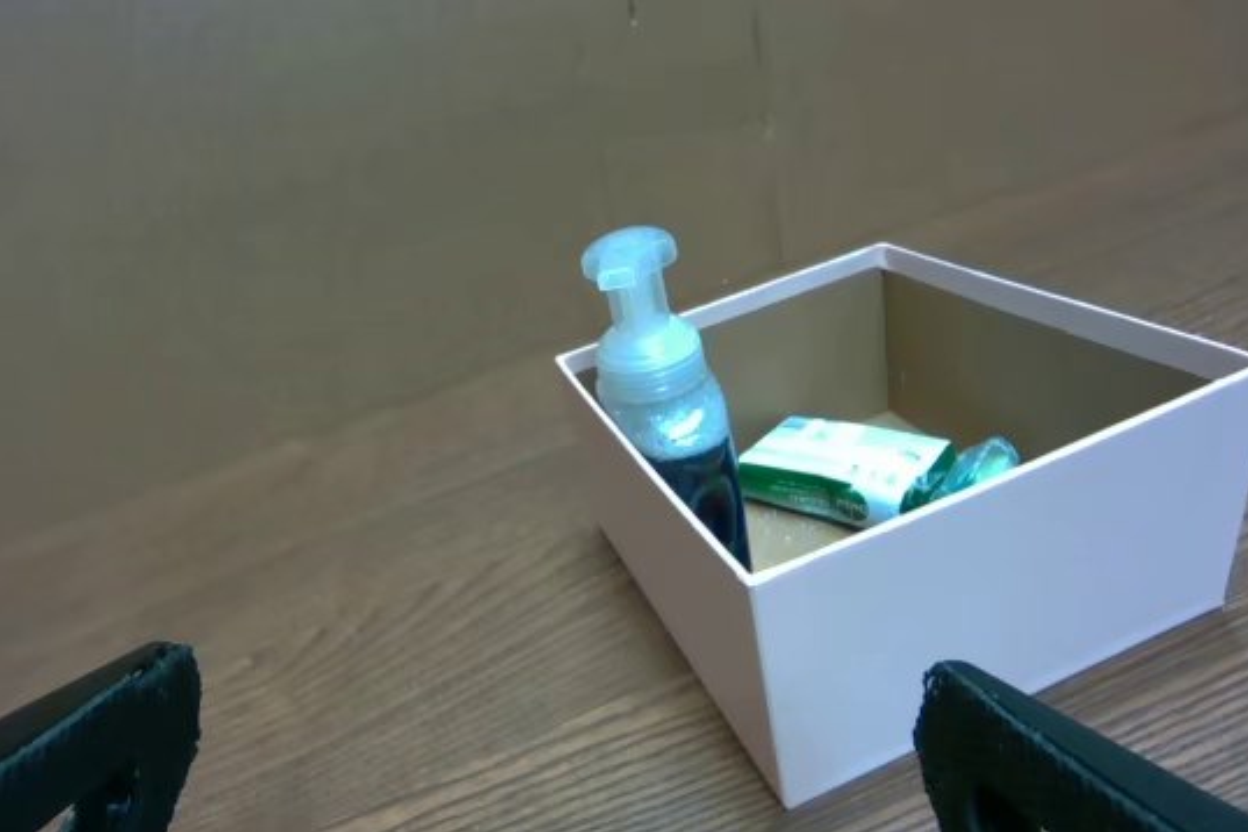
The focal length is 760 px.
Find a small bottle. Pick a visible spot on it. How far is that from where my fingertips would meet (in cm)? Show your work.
Where the fingertips would meet: at (549, 688), depth: about 9.5 cm
Small bottle: at (658, 391), depth: about 28.1 cm
Ahead = object depth - fingertip depth = 28.1 - 9.5 = 18.6 cm
Right of the fingertips: about 3.9 cm
Down from the fingertips: about -4.5 cm
Straight-line distance = sqrt(ahead^2 + right^2 + down^2) = sqrt(18.6^2 + 3.9^2 + (-4.5)^2) = 19.5 cm
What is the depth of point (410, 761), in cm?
30.6
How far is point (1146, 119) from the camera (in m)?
0.708
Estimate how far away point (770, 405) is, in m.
0.410
